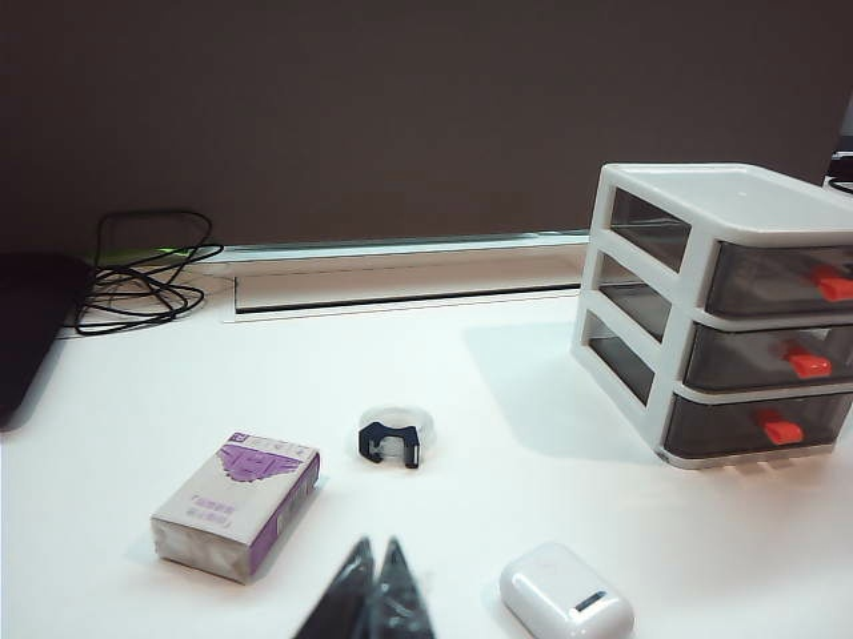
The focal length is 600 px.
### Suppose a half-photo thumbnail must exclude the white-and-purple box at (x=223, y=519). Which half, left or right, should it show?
right

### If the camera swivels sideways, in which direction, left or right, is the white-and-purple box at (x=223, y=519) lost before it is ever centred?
right

